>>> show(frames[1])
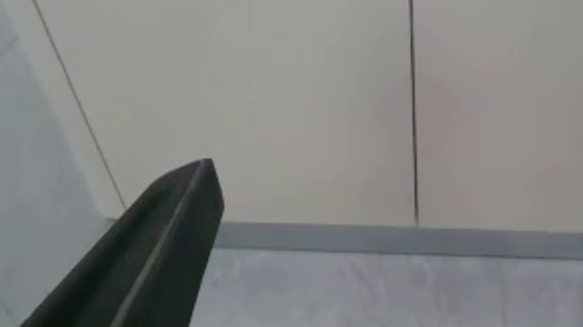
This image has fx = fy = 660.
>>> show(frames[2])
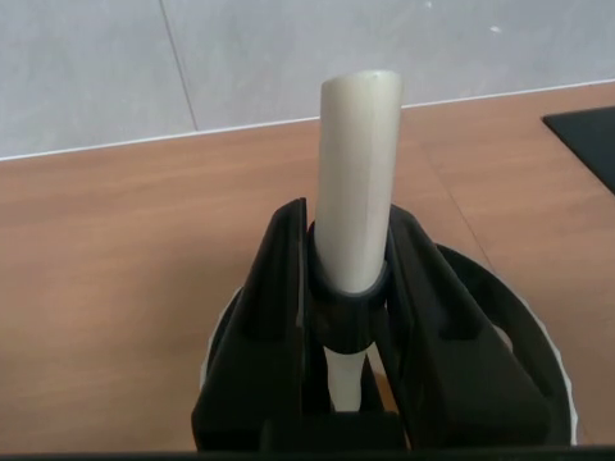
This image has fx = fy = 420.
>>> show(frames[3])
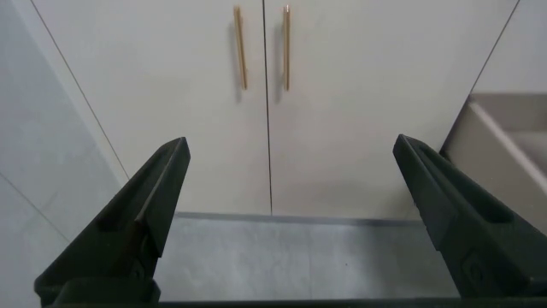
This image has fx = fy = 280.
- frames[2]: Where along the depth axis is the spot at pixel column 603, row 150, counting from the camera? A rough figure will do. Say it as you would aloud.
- Twenty-four inches
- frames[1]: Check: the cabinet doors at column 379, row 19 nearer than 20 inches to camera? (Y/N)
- N
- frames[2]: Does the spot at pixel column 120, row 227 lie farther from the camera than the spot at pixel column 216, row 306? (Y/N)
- Y
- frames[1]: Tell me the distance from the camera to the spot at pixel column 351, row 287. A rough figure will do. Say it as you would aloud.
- Thirty-nine inches
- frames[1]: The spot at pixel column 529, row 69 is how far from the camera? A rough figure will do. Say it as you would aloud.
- Twenty-eight inches
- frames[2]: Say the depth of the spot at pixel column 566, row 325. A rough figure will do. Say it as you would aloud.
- Sixteen inches
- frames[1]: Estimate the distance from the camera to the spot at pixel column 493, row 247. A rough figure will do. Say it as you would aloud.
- Thirty-nine inches
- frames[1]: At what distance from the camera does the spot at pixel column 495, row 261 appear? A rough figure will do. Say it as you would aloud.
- Thirty-nine inches
